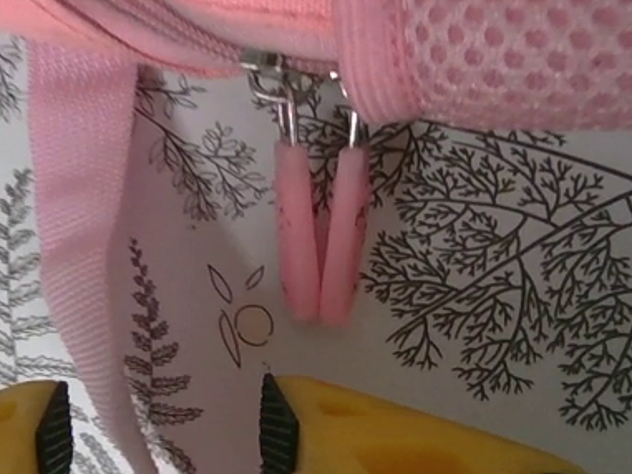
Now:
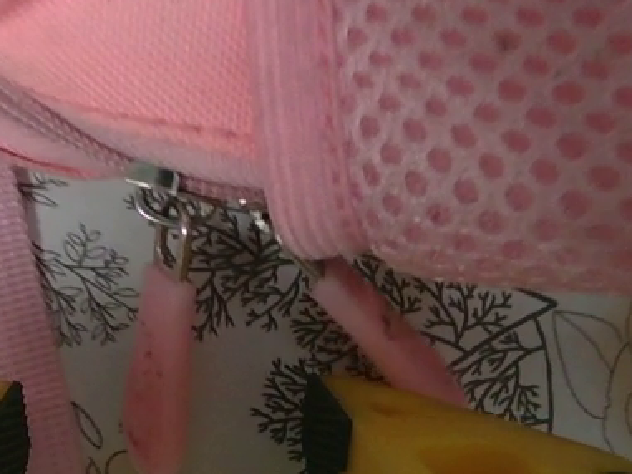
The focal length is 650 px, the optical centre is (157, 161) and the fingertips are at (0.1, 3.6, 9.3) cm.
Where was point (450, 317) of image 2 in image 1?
[542, 196]
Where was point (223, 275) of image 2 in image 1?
[335, 161]
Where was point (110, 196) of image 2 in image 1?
[241, 98]
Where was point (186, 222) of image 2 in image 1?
[291, 98]
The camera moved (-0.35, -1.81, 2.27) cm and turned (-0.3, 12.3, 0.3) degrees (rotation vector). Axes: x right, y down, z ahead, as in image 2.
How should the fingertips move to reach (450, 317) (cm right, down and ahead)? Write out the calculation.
Same point in image 1: (542, 196)
Lens distortion: small
With the camera's turn undone = (542, 196) rotated by (0.3, -12.3, -0.3) degrees = (373, 188)
Disparity in y = 188 − 317 = -129 px
Pixels from centre = 188 − 161 = 27 px
Depth = (focal length × move down − pixels from centre × move ahead) / disparity = (650 × (-1.81) − 27 × 2.27) / (-129) = (-1176.5 − 61.29) / (-129) = -1237.79 / (-129) = 9.6 cm
Right of the camera = (x − centre x) × depth / focal length = (450 − 157) × 9.6 / 650 = 4.3 cm
Down from the camera = (y − centre y) × depth / focal length = (317 − 161) × 9.6 / 650 = 2.3 cm
Offset = (right, down, depth) − fingertips = (4.3, 2.3, 9.6) − (0.1, 3.6, 9.3) = (4.2, -1.3, 0.3) cm
Between the fingers? maybe
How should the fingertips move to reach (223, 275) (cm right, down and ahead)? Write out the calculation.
Same point in image 1: (335, 161)
Lens distortion: small
With the camera's turn undone = (335, 161) rotated by (0.3, -12.3, -0.3) degrees = (191, 157)
Disparity in y = 157 − 275 = -118 px
Pixels from centre = 157 − 161 = -4 px
Depth = (focal length × move down − pixels from centre × move ahead) / disparity = (650 × (-1.81) − (-4) × 2.27) / (-118) = (-1176.5 − (-9.08)) / (-118) = -1167.42 / (-118) = 9.9 cm
Right of the camera = (x − centre x) × depth / focal length = (223 − 157) × 9.9 / 650 = 1.0 cm
Down from the camera = (y − centre y) × depth / focal length = (275 − 161) × 9.9 / 650 = 1.7 cm
Offset = (right, down, depth) − fingertips = (1.0, 1.7, 9.9) − (0.1, 3.6, 9.3) = (0.9, -1.9, 0.6) cm
Between the fingers? maybe
